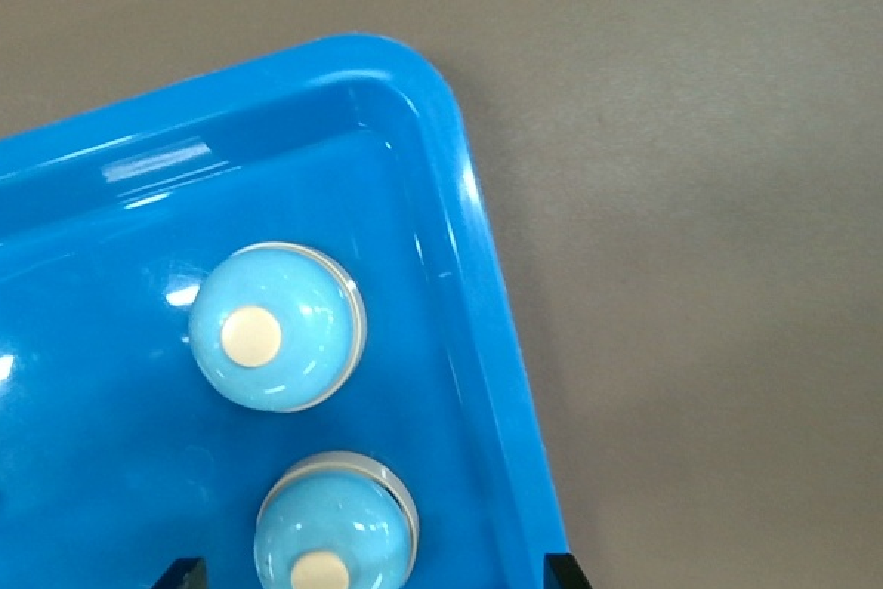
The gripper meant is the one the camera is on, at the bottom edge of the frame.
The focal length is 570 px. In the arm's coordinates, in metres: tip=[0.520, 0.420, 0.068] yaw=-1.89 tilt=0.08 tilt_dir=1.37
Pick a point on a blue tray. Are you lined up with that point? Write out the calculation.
Blue tray: pixel (95, 465)
Going straight down, the gripper lands at: (393, 504)
Error right in the picture ≈ -0.130 m
Error up in the picture ≈ 0.005 m
Picture right, in the arm's axes = (cos(yaw), sin(yaw)) = (cos(-1.89), sin(-1.89)) = (-0.314, -0.949)
Picture up, in the arm's axes = (-sin(yaw), cos(yaw)) = (0.949, -0.314)
Move = error right * picture right + error up * picture up = -0.130 * (-0.314, -0.949) + 0.005 * (0.949, -0.314) = (0.046, 0.122) m
Target = tip + move = (0.520, 0.420) + (0.046, 0.122) = (0.566, 0.542) m
Length of the move = sqrt(0.046^2 + 0.122^2) = 0.130 m
Lined up (within 0.02 m)? 0.130 >= 0.02, so no
